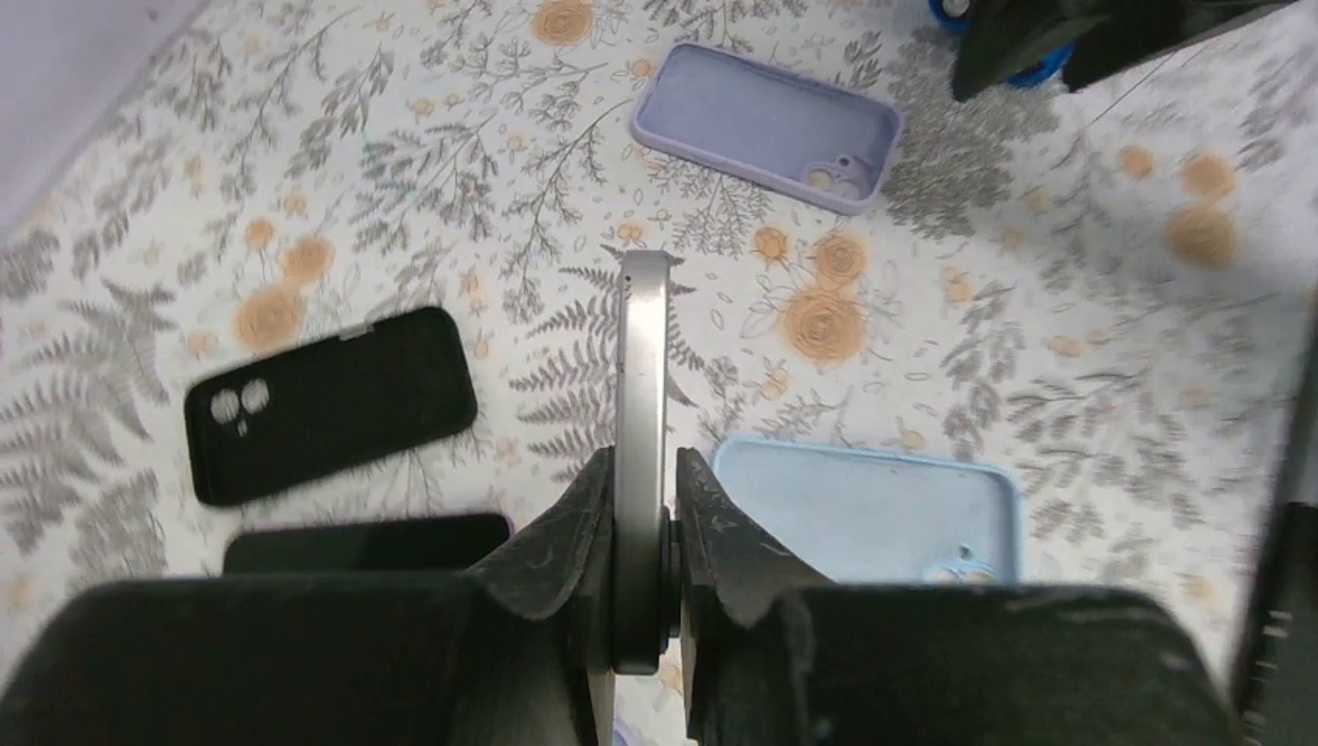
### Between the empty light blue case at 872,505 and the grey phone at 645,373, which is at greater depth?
It would be the empty light blue case.

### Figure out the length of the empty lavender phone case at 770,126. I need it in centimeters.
It's about 15.5 cm long.

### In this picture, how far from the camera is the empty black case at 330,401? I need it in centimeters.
Maybe 36.0 cm.

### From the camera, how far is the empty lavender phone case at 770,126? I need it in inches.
I'd say 15.8 in.

